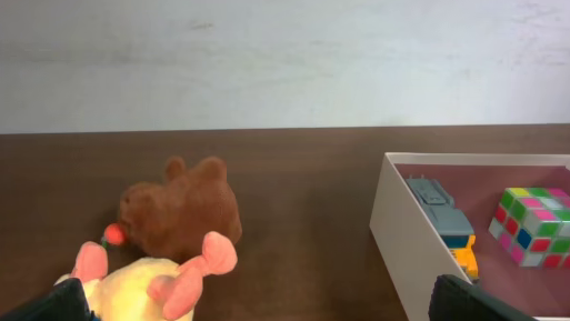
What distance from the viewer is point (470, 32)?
61.1 cm

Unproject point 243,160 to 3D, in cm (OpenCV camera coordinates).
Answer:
(-6.1, 0.0, 52.7)

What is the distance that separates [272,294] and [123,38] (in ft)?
1.432

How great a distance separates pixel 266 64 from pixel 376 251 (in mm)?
347

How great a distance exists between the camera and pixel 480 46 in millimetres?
624

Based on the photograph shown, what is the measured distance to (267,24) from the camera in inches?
21.83

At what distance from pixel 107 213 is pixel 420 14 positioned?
1.772ft

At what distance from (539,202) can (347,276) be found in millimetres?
200

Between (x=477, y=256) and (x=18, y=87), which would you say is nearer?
(x=477, y=256)

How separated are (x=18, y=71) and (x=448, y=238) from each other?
617 millimetres

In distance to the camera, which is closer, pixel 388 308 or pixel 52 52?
pixel 388 308

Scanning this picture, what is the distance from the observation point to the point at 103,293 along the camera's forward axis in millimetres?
238

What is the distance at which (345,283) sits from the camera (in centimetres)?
33.0

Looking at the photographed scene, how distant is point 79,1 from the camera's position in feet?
1.630

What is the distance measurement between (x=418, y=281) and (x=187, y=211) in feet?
0.655

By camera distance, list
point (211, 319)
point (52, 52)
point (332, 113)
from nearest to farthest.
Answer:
point (211, 319) < point (52, 52) < point (332, 113)

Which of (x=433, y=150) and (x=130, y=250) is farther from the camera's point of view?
(x=433, y=150)

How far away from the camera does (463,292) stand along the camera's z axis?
0.084 m

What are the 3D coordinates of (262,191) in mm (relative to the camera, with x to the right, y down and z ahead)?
(-29, 40, 458)

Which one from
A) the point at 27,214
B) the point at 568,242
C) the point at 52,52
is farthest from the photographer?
the point at 52,52

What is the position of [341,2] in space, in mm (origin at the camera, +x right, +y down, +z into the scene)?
(85, -239, 557)

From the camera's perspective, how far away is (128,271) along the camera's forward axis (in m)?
0.242

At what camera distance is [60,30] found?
50.9 cm
